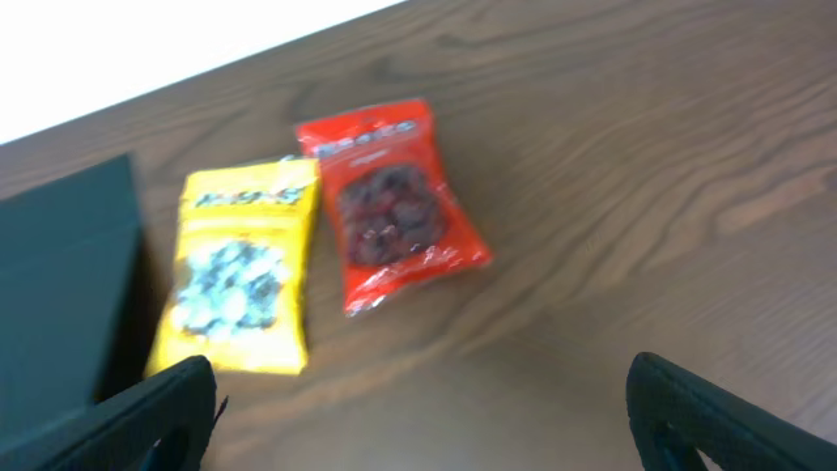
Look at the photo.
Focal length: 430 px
Reading the image from its top edge downward, does the yellow packet at (230, 321) come after the red packet at (408, 237)?
yes
If x increases rightward in the image, is the image x of the red packet at (408, 237) minus the image x of the yellow packet at (230, 321) negative or positive?
positive
An arm moving in from the image's right side grabs the first object it reaches horizontally. Which is it, the red packet at (408, 237) or the yellow packet at (230, 321)?
the red packet
Rotate this image 180 degrees: would the red packet at (408, 237) then appear lower than the yellow packet at (230, 321)?
yes
